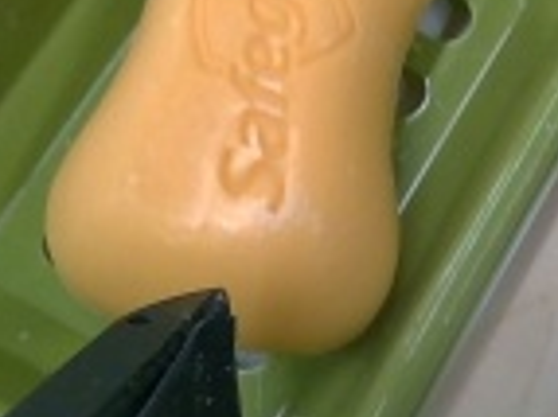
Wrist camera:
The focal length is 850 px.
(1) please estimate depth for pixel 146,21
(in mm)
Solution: 133 millimetres.
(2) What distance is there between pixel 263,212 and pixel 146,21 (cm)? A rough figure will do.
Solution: 3 centimetres.
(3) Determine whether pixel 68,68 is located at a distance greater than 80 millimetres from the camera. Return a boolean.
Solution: True
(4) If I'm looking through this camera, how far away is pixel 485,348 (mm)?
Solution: 153 millimetres.
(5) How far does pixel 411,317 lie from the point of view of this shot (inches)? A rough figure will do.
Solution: 5 inches.
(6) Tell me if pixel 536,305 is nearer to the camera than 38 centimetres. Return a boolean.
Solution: True
